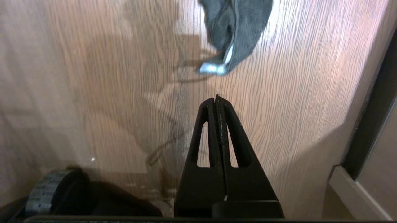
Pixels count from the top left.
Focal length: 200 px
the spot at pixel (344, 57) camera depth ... 38.1 centimeters
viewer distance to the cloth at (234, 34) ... 31.6 centimeters
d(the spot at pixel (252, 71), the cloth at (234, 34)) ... 10.5 centimeters
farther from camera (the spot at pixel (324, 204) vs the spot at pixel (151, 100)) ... The spot at pixel (324, 204)
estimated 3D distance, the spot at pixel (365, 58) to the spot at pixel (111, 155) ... 58.3 centimeters
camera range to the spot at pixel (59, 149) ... 48.7 centimeters
